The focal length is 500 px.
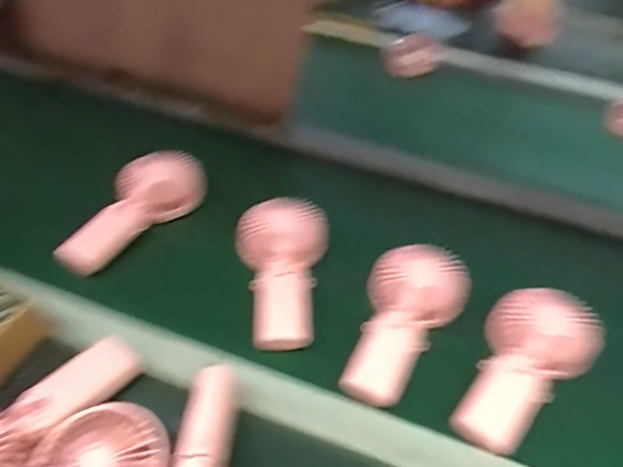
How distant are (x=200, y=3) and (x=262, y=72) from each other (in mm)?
395

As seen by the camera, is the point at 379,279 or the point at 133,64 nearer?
the point at 379,279

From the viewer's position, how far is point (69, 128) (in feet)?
2.789

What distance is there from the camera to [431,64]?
3.131 feet

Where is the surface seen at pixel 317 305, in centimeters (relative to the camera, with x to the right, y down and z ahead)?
(1.0, 12.0, 83.6)

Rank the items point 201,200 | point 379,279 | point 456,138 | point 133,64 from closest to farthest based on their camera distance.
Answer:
1. point 379,279
2. point 201,200
3. point 133,64
4. point 456,138

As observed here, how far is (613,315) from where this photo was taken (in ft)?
2.276

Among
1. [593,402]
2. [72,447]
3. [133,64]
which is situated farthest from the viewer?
[133,64]

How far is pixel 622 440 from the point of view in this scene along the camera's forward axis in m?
0.668

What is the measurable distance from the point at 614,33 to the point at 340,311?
2.593 ft

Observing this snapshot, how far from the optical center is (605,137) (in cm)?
107.1

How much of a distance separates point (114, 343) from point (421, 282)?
0.302m

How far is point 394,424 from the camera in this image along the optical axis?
0.438 m

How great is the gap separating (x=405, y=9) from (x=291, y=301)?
2.669 ft

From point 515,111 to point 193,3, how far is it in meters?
0.671

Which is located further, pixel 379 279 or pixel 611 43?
pixel 611 43

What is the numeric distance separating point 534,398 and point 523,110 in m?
0.758

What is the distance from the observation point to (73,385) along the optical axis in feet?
1.354

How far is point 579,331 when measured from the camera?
0.475m

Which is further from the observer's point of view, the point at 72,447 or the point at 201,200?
the point at 201,200

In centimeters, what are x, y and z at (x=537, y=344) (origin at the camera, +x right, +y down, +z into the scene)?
(21.6, 10.6, 47.9)

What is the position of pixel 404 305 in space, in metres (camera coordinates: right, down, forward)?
(0.094, 0.073, 0.509)

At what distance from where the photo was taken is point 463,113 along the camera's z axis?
1024 mm
